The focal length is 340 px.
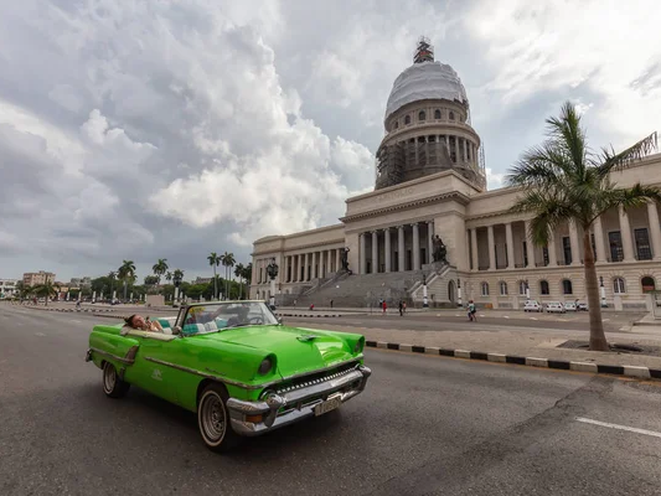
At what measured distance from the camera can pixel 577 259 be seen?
37.0 meters

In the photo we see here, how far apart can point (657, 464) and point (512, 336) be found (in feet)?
29.4

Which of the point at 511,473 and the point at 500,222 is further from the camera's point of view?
the point at 500,222

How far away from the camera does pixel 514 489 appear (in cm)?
252

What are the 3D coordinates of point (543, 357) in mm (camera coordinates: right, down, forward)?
(4706, 2420, 7366)

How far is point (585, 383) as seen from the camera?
567 cm

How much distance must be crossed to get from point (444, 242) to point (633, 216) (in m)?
20.0

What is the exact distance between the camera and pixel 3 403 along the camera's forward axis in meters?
5.12

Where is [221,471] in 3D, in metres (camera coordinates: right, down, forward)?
(-0.90, 1.87, 2.91)

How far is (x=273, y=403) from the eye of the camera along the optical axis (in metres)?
2.93

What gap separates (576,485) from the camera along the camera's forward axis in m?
2.55

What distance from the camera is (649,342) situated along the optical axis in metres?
9.48

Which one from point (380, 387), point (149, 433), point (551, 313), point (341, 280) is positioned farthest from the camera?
point (341, 280)

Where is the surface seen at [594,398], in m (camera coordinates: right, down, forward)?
(3.83, 2.18, 4.81)

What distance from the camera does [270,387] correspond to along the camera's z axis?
3104 millimetres

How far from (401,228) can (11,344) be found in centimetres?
4235

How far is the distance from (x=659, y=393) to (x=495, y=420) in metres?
3.27

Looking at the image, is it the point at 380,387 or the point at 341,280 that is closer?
the point at 380,387

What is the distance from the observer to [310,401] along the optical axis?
335 centimetres

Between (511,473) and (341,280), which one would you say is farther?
(341,280)

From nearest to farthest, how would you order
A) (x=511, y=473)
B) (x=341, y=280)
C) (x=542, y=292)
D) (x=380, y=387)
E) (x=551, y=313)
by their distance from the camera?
1. (x=511, y=473)
2. (x=380, y=387)
3. (x=551, y=313)
4. (x=542, y=292)
5. (x=341, y=280)

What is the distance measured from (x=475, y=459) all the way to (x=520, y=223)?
4581 cm

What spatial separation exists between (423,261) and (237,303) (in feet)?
157
